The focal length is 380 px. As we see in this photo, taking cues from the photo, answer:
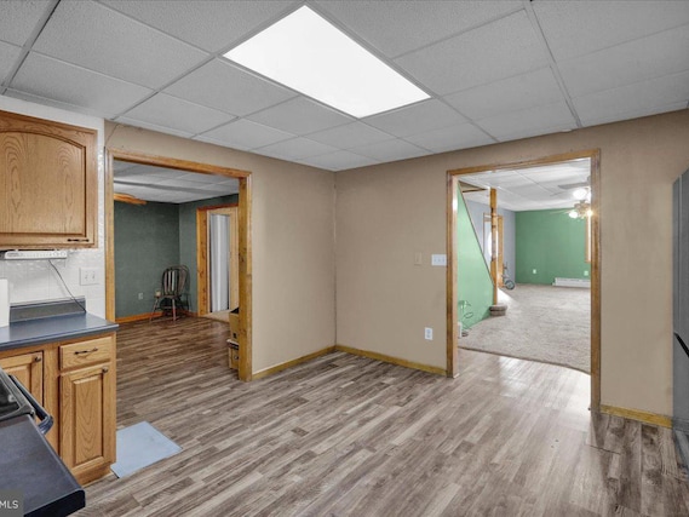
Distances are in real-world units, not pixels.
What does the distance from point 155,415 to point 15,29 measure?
2709mm

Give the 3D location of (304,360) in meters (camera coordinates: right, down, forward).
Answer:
(-0.48, 1.21, 4.51)

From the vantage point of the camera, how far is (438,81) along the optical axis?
2.27 metres

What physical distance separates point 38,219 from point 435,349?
11.9 feet

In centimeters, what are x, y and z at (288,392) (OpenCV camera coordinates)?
(-53, 127, 358)

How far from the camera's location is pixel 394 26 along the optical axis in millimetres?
1686

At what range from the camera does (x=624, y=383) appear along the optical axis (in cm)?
312

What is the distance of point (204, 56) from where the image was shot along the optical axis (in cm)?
189

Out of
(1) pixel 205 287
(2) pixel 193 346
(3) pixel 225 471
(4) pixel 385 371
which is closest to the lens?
(3) pixel 225 471

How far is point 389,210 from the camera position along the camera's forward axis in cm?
448

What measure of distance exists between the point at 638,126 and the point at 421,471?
301 centimetres

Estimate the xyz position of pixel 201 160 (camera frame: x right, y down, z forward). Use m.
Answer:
(-1.32, -0.91, 3.45)

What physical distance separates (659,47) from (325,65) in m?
1.65

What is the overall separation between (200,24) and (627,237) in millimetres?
3322

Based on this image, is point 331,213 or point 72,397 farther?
point 331,213

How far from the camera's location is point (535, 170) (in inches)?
215

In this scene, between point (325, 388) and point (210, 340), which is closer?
point (325, 388)

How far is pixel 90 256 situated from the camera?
8.90 feet

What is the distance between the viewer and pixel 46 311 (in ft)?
8.12

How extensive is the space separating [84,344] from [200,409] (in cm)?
134

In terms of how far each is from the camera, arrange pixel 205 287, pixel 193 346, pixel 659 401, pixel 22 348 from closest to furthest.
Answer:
1. pixel 22 348
2. pixel 659 401
3. pixel 193 346
4. pixel 205 287

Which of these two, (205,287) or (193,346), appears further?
(205,287)

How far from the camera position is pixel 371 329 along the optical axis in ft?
15.3
